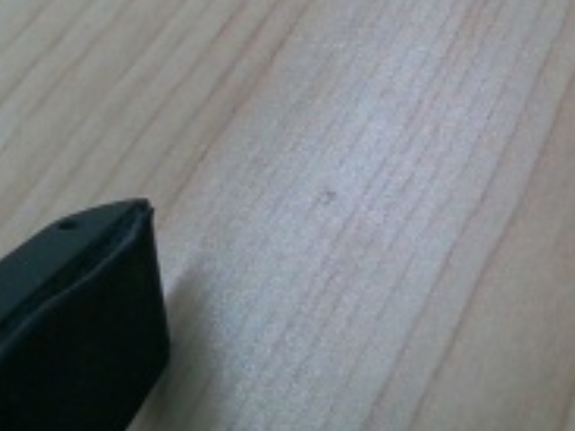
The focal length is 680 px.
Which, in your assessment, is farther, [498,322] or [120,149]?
[120,149]

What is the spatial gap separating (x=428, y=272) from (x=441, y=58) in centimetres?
4.0

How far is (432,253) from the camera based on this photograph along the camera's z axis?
0.339 ft

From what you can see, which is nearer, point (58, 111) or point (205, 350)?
point (205, 350)

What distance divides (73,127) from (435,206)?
0.062 m

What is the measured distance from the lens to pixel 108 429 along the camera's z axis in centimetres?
8.2

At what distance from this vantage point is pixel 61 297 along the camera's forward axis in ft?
0.242

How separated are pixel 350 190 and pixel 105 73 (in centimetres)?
4.9

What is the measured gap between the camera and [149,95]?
124 mm

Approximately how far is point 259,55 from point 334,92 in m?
0.016

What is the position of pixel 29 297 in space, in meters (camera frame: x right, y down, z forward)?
(-0.024, 0.008, 0.072)

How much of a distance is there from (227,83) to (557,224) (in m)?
0.061

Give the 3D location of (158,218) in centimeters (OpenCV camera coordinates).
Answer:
(-2.0, 0.1, 11.4)

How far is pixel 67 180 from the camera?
119 millimetres

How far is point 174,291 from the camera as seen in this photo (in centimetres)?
10.8

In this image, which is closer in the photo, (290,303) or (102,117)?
(290,303)

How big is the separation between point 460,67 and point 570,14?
24mm

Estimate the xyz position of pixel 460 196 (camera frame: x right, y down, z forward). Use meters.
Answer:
(0.028, -0.003, 0.107)

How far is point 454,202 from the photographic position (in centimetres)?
10.6

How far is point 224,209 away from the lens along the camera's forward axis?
113 mm

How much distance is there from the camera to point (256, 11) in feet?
0.425
